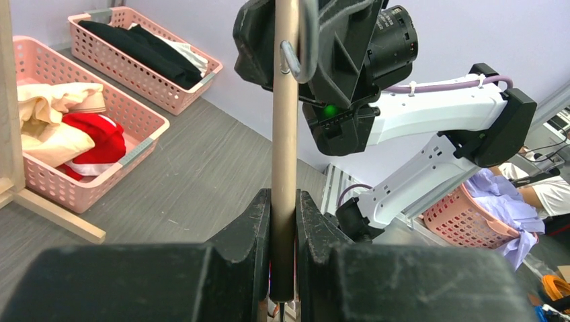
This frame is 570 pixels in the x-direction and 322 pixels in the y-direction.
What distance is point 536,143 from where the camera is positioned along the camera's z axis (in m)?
0.818

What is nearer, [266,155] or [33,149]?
[33,149]

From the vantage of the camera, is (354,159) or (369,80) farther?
(354,159)

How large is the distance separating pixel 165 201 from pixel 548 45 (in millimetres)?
826

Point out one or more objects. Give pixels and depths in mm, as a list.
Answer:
- pink basket (138, 151): 463 mm

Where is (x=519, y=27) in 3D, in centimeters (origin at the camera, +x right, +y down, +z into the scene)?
(48.4, -27.9, 59.3)

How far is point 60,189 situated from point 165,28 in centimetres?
55.2

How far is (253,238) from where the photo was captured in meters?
0.084

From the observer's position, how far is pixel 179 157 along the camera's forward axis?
2.000ft

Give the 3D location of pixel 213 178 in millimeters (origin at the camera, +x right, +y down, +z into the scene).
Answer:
(-151, 34, 616)

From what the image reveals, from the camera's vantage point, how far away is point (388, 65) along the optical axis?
10.86 inches

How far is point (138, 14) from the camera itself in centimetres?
76.3

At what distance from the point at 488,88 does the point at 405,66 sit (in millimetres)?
164

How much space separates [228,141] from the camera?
727 millimetres

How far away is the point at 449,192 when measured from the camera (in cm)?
83.0

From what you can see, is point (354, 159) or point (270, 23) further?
point (354, 159)

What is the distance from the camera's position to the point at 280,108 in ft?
0.395

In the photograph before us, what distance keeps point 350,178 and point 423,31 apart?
43.6cm
